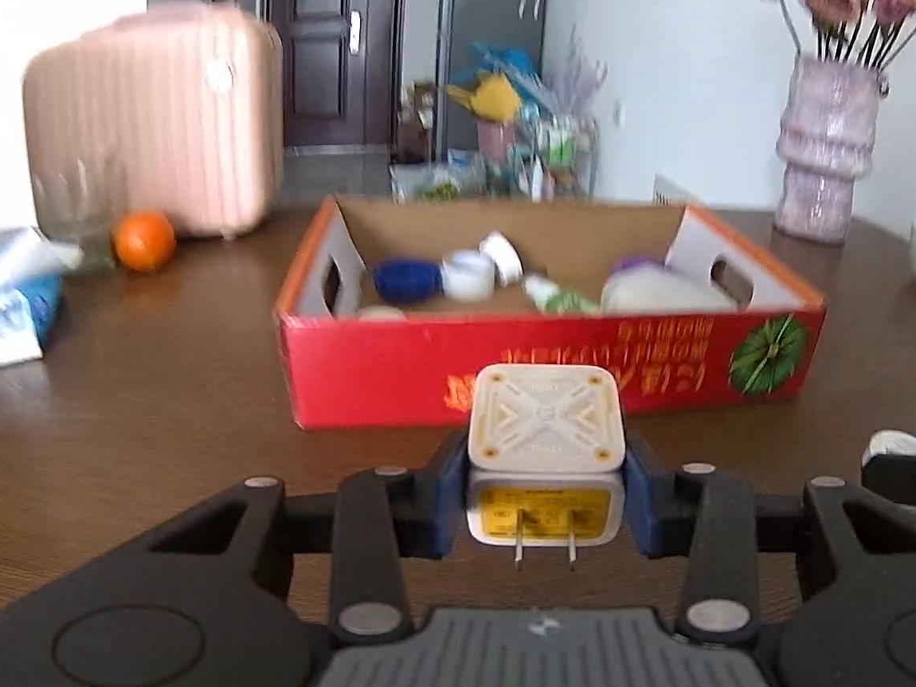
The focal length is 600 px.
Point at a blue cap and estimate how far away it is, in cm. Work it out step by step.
Position in the image: (404, 278)
Endpoints: (373, 284), (442, 277)
Size in pixels = √((442 - 373)² + (284 - 277)²) = 69 px
True size ≈ 5.6 cm
Distance = focal length · true size / size in pixels = 600 · 5.6 / 69 = 48.7 cm
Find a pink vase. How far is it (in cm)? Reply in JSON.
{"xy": [826, 149], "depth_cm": 67.2}
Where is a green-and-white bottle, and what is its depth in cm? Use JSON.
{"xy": [559, 296], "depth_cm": 42.8}
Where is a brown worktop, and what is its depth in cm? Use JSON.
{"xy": [153, 404], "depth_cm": 30.9}
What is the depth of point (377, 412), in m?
0.314
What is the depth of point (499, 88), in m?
2.658
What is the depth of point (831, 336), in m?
0.470
